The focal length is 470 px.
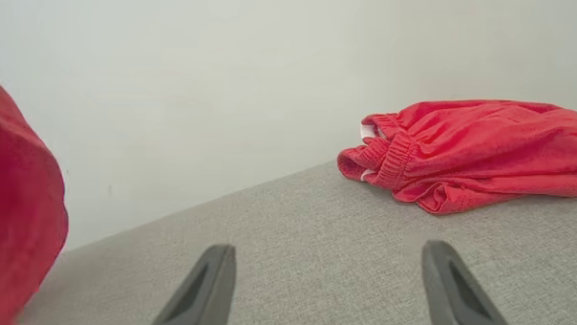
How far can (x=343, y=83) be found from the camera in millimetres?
623

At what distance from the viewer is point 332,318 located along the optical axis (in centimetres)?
24.6

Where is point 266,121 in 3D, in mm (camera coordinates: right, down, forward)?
(-26, -51, 628)

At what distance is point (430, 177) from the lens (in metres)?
0.319

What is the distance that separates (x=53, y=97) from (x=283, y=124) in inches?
10.59

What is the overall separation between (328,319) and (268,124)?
407 mm

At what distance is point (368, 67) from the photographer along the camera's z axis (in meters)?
0.621

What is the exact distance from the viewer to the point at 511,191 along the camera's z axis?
0.958 ft

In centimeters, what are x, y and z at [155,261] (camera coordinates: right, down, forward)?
(-10.3, 7.7, 36.9)

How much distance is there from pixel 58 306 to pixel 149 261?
69 millimetres

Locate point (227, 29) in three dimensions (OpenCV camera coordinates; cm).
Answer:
(-6.7, -15.3, 59.4)

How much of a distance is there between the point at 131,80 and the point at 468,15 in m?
0.427

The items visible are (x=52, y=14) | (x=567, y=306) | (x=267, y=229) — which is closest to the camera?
(x=567, y=306)

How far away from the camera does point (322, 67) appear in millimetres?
616

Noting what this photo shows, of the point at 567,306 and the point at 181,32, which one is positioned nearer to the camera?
the point at 567,306

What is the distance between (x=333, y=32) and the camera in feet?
1.988

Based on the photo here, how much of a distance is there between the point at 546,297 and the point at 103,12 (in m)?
0.542

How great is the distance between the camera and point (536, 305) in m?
0.214

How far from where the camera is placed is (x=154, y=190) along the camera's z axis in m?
0.636

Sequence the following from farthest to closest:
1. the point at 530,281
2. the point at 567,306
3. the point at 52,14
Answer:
the point at 52,14 → the point at 530,281 → the point at 567,306

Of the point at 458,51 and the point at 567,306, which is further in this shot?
the point at 458,51

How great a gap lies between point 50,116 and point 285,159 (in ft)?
0.926
